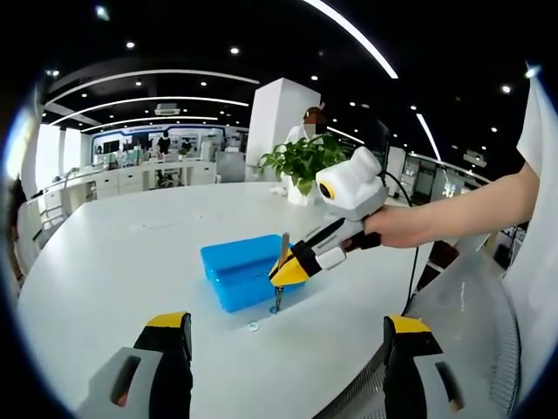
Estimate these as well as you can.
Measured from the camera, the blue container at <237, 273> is 33.0 centimeters away.
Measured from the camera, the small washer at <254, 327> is 22.9 centimeters away.
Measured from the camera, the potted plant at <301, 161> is 70.9 centimeters away.
